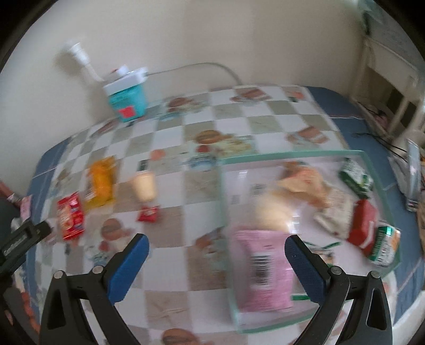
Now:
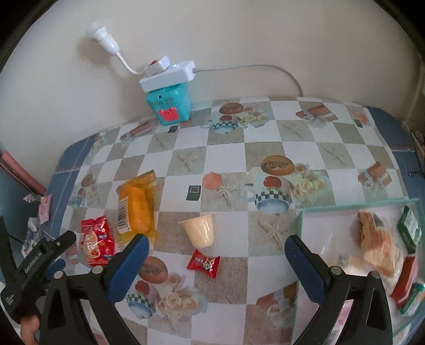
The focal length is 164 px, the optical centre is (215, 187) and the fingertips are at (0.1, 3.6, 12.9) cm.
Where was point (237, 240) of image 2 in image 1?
[174, 194]
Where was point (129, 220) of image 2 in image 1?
[94, 189]
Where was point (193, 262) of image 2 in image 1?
[141, 215]
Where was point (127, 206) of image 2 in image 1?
[93, 179]
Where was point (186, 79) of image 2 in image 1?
[139, 82]
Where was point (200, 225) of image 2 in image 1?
[142, 181]
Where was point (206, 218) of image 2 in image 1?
[147, 175]
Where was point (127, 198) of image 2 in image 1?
[93, 174]
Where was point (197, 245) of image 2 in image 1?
[142, 199]
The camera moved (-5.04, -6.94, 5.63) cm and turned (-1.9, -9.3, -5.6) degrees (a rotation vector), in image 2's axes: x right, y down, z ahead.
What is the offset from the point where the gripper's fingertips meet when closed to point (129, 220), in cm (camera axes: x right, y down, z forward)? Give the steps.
In image 1: (94, 189)
Lens distortion: too large to triangulate
Depth ≈ 19.6 cm
Right of the camera ≈ -11.6 cm
Down from the camera ≈ 4.5 cm
From the fingertips = (right, down, depth) − fingertips = (-11.6, 4.5, 19.6) − (0.1, 3.6, 12.9) = (-11.7, 0.9, 6.7) cm
Would closing now pinch that exact spot? no
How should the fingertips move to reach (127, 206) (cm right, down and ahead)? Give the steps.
In image 1: (93, 179)
Lens distortion: too large to triangulate
Depth ≈ 20.3 cm
Right of the camera ≈ -12.2 cm
Down from the camera ≈ 2.7 cm
From the fingertips = (right, down, depth) − fingertips = (-12.2, 2.7, 20.3) − (0.1, 3.6, 12.9) = (-12.3, -0.9, 7.4) cm
Would closing now pinch that exact spot? no
